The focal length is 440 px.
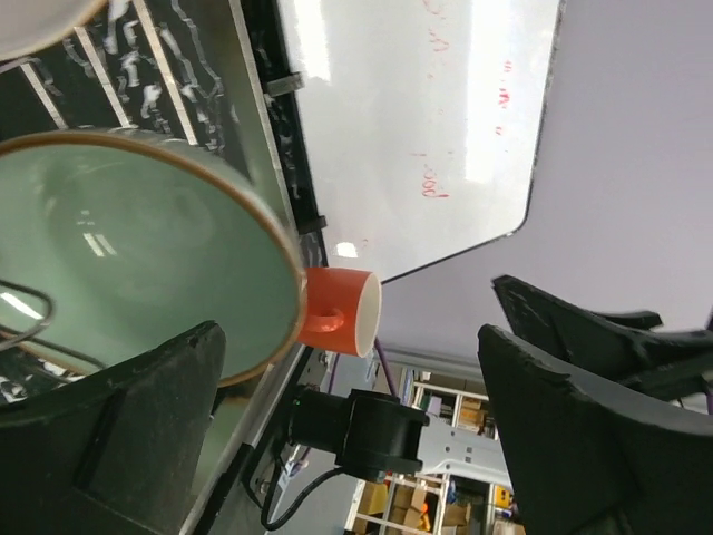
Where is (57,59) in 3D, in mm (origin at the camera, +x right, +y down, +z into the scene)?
(-143, -101, 204)

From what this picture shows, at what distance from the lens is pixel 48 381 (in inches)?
8.64

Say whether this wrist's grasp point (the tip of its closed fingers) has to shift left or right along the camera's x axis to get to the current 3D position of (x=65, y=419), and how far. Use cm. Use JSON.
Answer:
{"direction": "left", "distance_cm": 4.2}

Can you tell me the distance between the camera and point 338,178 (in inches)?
17.57

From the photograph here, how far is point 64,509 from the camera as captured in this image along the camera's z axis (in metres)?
0.067

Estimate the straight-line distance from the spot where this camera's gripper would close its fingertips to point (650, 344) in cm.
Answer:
20.4

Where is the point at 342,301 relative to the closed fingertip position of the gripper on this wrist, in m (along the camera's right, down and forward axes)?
(-0.011, 0.006, 0.224)

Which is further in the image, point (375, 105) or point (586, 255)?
point (586, 255)

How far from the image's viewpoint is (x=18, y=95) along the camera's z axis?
19.0cm

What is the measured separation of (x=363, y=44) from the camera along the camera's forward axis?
0.377 metres

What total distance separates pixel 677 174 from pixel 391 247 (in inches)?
13.89

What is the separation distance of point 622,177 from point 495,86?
21.5 cm

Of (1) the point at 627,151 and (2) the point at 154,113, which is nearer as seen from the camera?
(2) the point at 154,113

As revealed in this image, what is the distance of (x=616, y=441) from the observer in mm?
71

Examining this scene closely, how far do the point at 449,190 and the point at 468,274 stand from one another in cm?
23.2

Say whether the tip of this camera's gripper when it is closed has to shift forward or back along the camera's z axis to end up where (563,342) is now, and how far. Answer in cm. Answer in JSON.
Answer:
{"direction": "forward", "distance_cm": 12.3}

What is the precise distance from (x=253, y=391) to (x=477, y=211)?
34.9 cm

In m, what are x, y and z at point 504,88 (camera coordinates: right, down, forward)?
(0.158, -0.198, 0.467)

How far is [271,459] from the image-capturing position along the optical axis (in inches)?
18.32

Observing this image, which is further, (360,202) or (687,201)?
(687,201)

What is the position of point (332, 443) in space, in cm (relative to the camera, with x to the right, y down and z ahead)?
(-2.8, 18.6, 47.1)

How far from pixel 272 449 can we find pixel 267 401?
0.166 feet

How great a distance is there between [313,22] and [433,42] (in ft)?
0.396

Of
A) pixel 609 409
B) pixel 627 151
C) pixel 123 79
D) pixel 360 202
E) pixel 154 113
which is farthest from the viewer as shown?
pixel 627 151

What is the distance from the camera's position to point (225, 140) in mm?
337

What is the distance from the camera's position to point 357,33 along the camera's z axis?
37.0 centimetres

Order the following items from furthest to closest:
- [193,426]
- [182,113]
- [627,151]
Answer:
1. [627,151]
2. [182,113]
3. [193,426]
